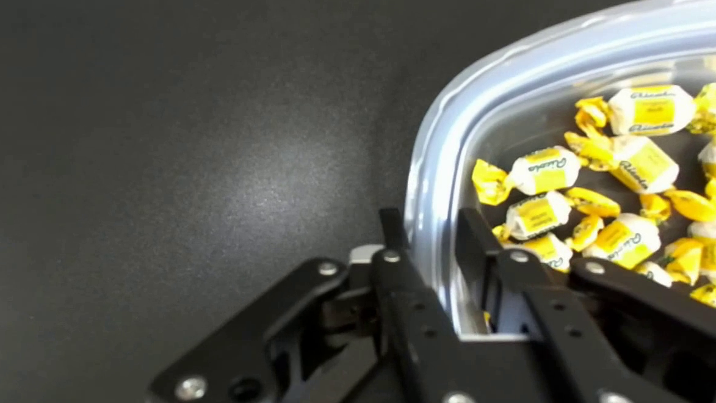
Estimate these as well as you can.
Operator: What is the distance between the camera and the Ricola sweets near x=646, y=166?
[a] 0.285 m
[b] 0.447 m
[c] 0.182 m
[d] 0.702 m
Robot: c
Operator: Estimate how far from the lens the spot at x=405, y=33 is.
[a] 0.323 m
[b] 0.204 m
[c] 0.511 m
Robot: b
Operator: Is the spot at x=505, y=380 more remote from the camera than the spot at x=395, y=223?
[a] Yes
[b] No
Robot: b
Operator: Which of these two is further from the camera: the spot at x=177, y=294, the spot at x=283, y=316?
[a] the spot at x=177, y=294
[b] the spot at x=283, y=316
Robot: a
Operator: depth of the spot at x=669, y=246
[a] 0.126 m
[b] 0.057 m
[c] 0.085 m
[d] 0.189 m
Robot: d
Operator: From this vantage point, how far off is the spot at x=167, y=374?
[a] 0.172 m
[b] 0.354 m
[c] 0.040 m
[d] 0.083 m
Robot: d
